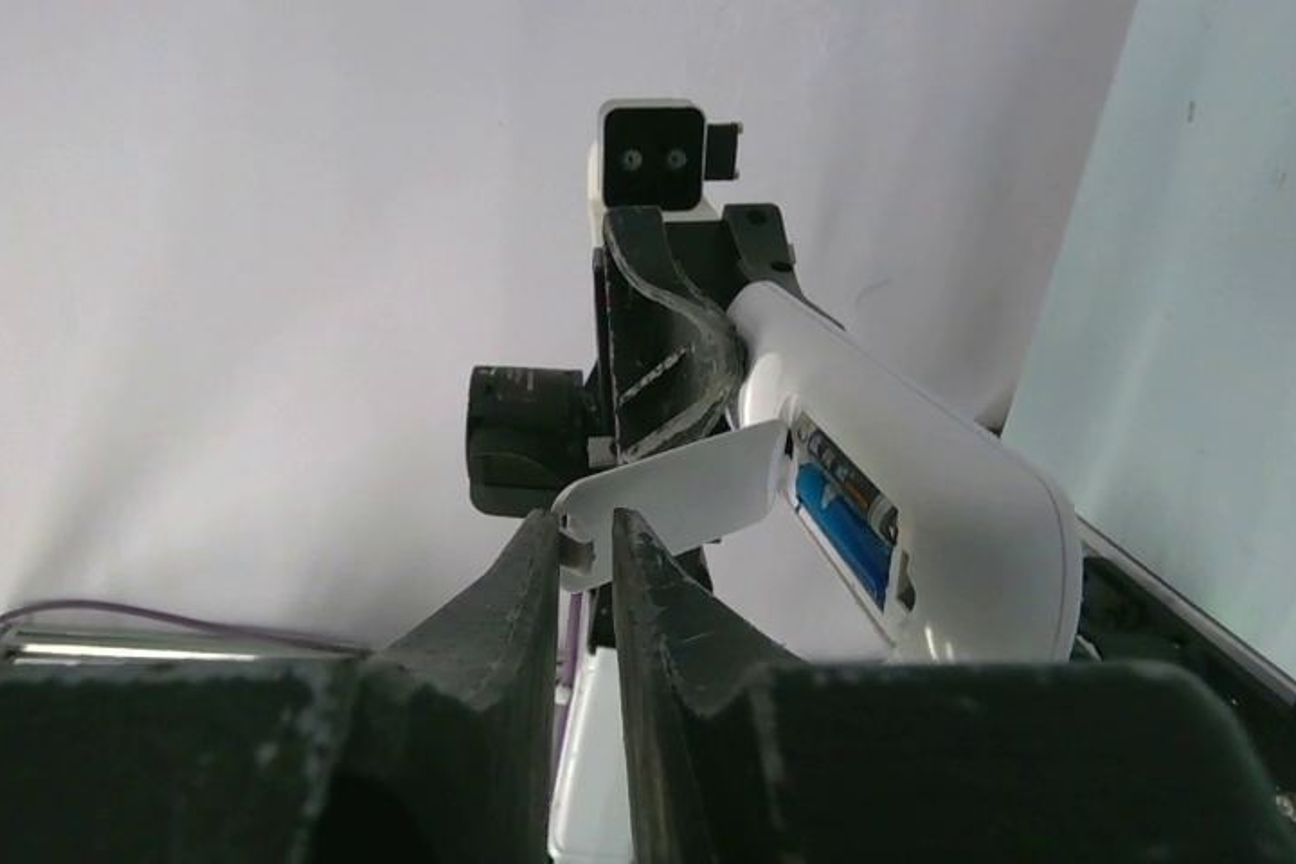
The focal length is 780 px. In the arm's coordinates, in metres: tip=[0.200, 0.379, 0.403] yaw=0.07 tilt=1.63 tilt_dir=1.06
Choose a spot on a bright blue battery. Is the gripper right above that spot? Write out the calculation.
Bright blue battery: at (846, 531)
Spot straight below the gripper: (703, 536)
Error right in the image ~ 0.007 m
Error up in the image ~ -0.005 m
Image right, in the arm's axes = (cos(yaw), sin(yaw)) = (cos(0.07), sin(0.07)) = (0.998, 0.070)
Image up, in the arm's axes = (-sin(yaw), cos(yaw)) = (-0.070, 0.998)
Move = error right * image right + error up * image up = 0.007 * (0.998, 0.070) + (-0.005) * (-0.070, 0.998) = (0.007, -0.005) m
Target = tip + move = (0.200, 0.379) + (0.007, -0.005) = (0.207, 0.374) m
Length of the move = sqrt(0.007**2 + (-0.005)**2) = 0.009 m
Lined up (within 0.02 m)? 0.009 < 0.02, so yes
